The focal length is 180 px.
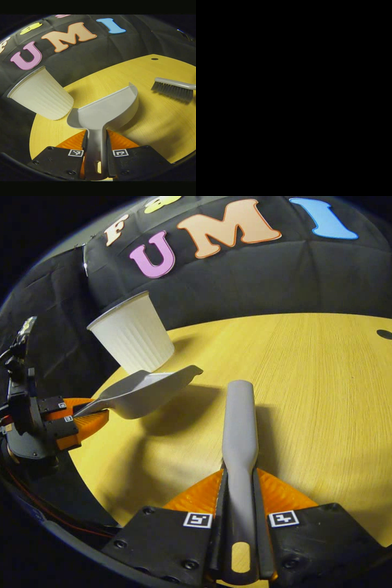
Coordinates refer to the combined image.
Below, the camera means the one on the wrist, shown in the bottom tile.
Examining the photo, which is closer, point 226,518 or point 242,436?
point 226,518

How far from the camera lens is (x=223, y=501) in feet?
0.293

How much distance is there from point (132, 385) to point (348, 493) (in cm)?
40.5

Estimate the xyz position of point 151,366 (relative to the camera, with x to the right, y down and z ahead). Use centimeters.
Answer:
(-12.6, -7.9, 48.3)

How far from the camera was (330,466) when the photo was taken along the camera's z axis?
14.1 centimetres

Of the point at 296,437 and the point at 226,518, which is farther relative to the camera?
the point at 296,437

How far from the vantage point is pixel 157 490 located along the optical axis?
217 mm

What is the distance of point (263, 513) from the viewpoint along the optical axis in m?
0.069

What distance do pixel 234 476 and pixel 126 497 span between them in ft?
0.736

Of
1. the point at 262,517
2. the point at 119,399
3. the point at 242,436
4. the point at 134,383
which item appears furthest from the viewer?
the point at 134,383

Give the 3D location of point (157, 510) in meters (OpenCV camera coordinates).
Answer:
(-0.027, 0.072, 0.075)

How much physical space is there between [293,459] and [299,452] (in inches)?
0.49

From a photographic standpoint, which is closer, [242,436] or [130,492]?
[242,436]

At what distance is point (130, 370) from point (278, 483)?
19.07 inches

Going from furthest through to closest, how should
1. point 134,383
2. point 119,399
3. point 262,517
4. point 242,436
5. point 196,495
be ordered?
point 134,383, point 119,399, point 242,436, point 196,495, point 262,517

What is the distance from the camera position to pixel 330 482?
127mm

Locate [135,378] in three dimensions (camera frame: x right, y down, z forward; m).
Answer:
(-0.130, -0.033, 0.359)

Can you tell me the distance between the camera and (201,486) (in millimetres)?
111

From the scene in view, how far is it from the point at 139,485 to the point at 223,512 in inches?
8.22

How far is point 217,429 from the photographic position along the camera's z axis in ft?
0.838

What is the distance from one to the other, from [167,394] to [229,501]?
0.584ft

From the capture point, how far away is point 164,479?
0.747 ft

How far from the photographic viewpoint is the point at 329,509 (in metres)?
0.049
